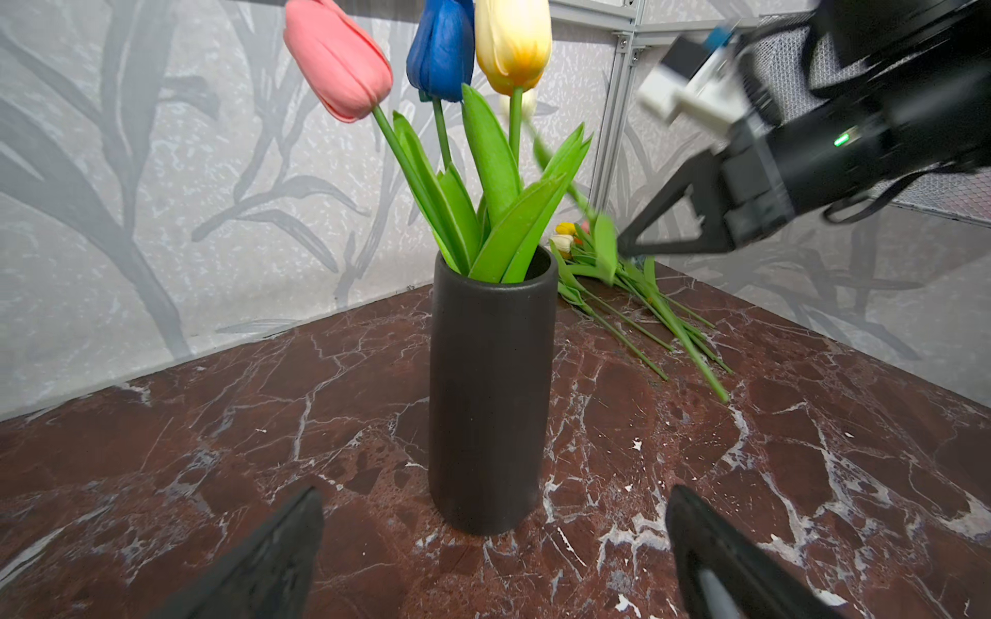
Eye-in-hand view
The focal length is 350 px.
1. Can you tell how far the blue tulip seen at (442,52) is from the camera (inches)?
7 in
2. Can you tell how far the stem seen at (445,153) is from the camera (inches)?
8 in
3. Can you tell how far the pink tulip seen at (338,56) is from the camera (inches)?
6 in
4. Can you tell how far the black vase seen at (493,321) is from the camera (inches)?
7 in
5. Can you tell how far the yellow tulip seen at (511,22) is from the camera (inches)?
6 in
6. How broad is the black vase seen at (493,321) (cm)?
8 cm
